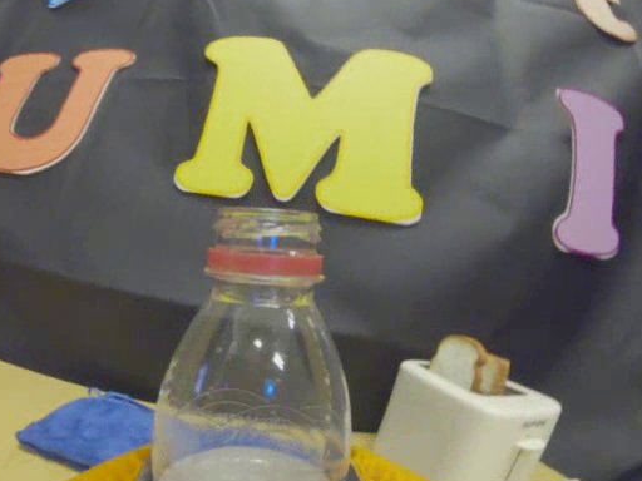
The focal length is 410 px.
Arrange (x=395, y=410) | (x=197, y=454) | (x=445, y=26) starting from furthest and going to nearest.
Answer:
(x=445, y=26) → (x=395, y=410) → (x=197, y=454)

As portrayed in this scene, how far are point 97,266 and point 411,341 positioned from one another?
48.0 centimetres

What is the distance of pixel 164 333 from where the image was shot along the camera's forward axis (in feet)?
1.799

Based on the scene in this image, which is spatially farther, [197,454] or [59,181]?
[59,181]

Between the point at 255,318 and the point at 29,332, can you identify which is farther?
the point at 29,332

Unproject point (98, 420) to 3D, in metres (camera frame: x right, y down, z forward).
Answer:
(-0.225, 0.207, 0.343)

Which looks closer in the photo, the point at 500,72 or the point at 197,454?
the point at 197,454

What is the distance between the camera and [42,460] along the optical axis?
258 mm

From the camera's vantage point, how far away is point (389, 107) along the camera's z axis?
0.621 meters

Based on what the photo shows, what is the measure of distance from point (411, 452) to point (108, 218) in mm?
554

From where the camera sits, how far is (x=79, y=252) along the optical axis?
543 millimetres

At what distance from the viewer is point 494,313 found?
1.931 feet

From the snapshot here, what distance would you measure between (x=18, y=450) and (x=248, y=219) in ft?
1.232

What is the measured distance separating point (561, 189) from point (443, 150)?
0.692 ft

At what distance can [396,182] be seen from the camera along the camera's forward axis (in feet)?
1.981

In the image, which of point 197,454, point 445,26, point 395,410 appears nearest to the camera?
point 197,454

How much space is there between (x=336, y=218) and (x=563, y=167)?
400 millimetres

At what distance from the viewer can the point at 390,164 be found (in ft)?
1.993

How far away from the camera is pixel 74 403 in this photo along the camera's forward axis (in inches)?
14.09

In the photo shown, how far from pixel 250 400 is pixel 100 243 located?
557 millimetres

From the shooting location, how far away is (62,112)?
1.862 feet

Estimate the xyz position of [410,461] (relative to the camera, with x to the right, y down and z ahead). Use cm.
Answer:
(11.7, 28.2, 41.0)

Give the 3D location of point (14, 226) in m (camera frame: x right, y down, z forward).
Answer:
(-0.472, -0.045, 0.520)
